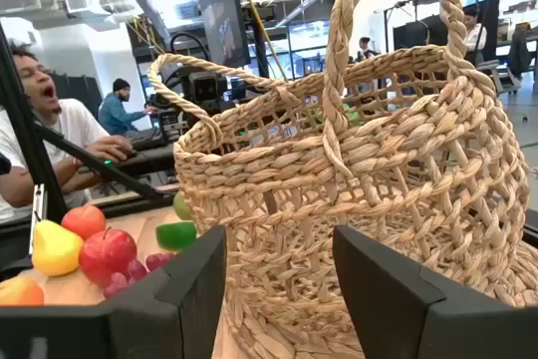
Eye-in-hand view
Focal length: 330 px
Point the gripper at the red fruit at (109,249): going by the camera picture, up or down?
Seen from the hand camera, aiming at the red fruit at (109,249) calls for a shift down.
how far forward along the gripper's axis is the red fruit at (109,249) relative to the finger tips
In the pointing direction, the distance still to close between the jaws and the red fruit at (109,249) is 0.288 m.
